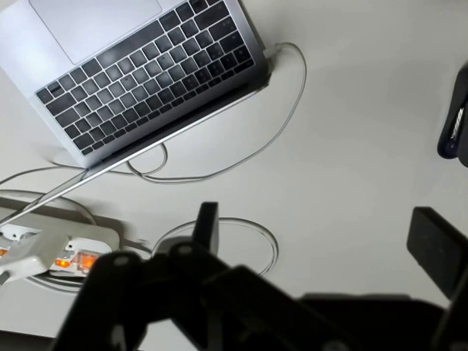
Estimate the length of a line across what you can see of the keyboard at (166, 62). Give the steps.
Real size ≈ 27.5 cm
Opposite edges: (58, 122), (235, 25)
Size in pixels = √((235 − 58)² + (122 − 25)²) = 202 px
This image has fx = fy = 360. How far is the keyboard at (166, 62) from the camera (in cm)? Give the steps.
Depth = focal length × real size ÷ size in pixels = 360 × 27.5 ÷ 202 = 49.0 cm
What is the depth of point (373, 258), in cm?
61.8
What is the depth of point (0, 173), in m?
0.537
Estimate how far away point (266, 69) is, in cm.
46.0
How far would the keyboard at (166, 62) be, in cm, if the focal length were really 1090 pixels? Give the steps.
Depth = focal length × real size ÷ size in pixels = 1090 × 27.5 ÷ 202 = 148.4 cm
